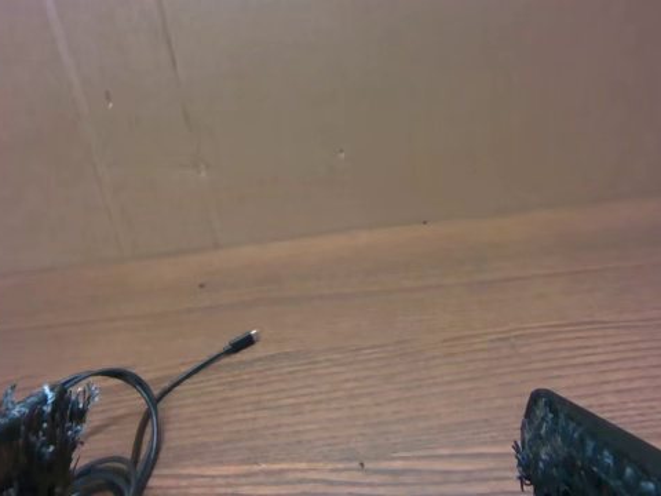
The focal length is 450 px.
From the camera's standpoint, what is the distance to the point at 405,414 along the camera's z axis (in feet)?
1.070

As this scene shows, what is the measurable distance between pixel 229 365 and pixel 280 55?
368 mm

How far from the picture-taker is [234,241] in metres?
0.642

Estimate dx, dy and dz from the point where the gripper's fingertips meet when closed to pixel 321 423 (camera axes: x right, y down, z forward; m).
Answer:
(-0.002, 0.094, 0.233)

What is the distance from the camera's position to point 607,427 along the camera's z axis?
2.96 inches

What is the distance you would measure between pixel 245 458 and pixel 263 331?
148 mm

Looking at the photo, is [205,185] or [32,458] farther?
[205,185]

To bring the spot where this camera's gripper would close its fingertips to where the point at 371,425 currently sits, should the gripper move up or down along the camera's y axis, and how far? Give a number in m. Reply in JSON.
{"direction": "down", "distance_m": 0.092}

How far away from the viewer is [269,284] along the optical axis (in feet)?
1.718

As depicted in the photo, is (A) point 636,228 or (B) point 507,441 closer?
(B) point 507,441

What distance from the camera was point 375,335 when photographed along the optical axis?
41.2 cm

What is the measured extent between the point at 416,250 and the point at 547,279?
5.91 inches

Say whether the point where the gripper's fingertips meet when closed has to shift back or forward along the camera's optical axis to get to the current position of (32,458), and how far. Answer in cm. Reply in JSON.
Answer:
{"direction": "back", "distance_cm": 2.2}

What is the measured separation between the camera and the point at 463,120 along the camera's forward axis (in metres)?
0.569

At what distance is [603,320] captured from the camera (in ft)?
1.274

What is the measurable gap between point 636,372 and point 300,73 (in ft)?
1.486

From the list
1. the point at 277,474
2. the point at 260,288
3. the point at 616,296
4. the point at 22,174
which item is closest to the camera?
the point at 277,474

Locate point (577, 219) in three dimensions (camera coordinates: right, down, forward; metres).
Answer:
(0.304, -0.035, 0.564)

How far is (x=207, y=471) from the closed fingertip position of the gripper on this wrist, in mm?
251

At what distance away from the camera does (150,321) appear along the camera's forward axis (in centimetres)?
48.6

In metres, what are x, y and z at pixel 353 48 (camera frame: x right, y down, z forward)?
(0.027, -0.238, 0.534)

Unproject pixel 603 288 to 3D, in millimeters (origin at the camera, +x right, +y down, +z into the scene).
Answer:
(255, 38, 428)

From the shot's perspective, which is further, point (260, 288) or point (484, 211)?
point (484, 211)

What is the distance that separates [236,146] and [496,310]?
376mm

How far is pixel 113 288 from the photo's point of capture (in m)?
0.568

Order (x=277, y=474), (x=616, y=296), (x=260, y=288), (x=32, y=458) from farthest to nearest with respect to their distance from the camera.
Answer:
(x=260, y=288)
(x=616, y=296)
(x=277, y=474)
(x=32, y=458)

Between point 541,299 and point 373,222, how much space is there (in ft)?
0.841
